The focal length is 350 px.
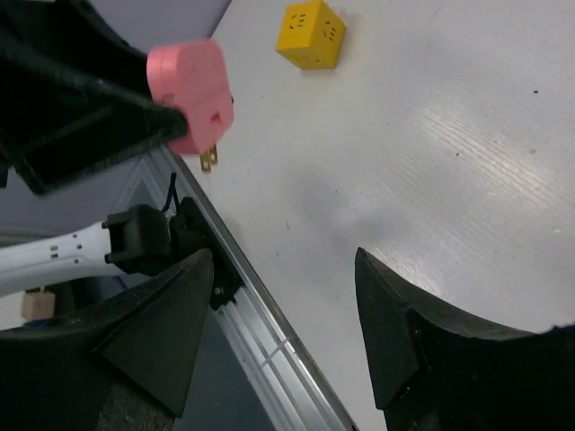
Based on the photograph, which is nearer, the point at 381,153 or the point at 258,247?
the point at 381,153

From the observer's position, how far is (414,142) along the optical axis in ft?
1.250

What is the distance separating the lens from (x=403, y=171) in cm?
38.5

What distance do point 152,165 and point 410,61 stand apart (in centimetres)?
52.8

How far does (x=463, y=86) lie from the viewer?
0.357m

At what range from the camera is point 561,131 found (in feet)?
0.986

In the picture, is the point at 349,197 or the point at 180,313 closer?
the point at 180,313

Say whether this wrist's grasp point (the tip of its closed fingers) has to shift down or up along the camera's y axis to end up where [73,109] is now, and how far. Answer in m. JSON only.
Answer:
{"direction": "up", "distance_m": 0.071}

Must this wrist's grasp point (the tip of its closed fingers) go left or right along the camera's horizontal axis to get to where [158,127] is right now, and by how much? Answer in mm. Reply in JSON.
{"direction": "left", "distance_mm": 63}

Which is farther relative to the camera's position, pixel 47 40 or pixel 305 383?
pixel 305 383

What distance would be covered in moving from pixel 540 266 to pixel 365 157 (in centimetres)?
20.6

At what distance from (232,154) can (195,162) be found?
9.8cm

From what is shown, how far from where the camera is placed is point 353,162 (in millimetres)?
426

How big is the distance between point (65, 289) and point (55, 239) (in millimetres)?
464

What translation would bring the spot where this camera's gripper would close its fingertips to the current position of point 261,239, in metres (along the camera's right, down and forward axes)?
(-0.041, 0.018, 0.354)

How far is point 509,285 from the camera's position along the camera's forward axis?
310mm

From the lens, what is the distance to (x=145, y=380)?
0.085 meters

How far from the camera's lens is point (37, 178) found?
17.9 cm

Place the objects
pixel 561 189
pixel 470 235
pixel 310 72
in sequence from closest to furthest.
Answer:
1. pixel 561 189
2. pixel 470 235
3. pixel 310 72

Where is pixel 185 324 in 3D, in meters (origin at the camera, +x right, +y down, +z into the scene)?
(-0.035, 0.036, 0.114)

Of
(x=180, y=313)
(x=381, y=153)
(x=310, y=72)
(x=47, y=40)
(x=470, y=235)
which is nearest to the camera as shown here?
(x=180, y=313)

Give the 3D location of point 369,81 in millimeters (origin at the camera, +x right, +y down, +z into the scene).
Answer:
(91, -161, 427)

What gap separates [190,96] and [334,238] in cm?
28.4

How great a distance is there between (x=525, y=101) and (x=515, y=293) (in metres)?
0.175

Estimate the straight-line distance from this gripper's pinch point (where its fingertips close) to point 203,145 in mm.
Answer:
86

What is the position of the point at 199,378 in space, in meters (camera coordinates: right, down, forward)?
(-0.147, 0.256, 0.545)

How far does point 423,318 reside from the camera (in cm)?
7.7
